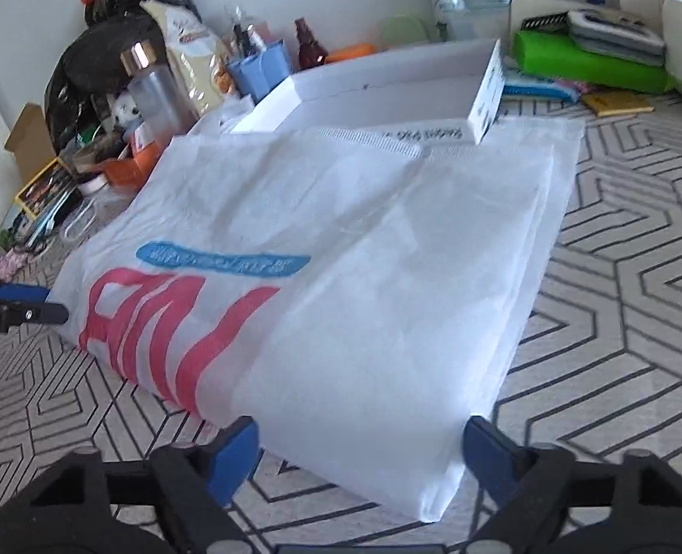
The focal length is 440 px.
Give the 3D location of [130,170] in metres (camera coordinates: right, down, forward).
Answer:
(-0.284, -0.148, 0.539)

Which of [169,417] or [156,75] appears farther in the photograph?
[156,75]

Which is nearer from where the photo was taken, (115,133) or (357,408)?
(357,408)

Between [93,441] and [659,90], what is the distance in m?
0.563

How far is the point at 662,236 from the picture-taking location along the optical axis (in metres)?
0.204

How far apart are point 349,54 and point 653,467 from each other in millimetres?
564

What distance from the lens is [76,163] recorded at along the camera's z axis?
0.570 meters

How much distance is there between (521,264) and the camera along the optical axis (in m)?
0.203

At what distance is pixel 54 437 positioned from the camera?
0.244 m

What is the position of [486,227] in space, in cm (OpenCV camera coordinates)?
(7.6, -2.7, 22.3)

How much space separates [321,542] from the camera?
147mm

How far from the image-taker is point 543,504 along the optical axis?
0.061 meters

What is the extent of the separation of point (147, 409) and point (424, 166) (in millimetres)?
235

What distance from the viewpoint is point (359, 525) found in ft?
0.485

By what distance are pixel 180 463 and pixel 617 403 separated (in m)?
0.160

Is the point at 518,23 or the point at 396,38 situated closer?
the point at 518,23

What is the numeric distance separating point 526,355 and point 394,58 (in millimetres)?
389

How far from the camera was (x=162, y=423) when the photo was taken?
223 millimetres

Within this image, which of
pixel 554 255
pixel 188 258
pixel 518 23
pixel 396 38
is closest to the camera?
pixel 554 255

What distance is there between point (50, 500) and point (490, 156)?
0.290 meters

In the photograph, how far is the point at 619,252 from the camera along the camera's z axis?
0.208 metres

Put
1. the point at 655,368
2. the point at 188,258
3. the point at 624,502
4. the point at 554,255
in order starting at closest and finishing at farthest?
the point at 624,502
the point at 655,368
the point at 554,255
the point at 188,258

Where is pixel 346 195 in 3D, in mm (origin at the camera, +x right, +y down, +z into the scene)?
(4, -57, 303)
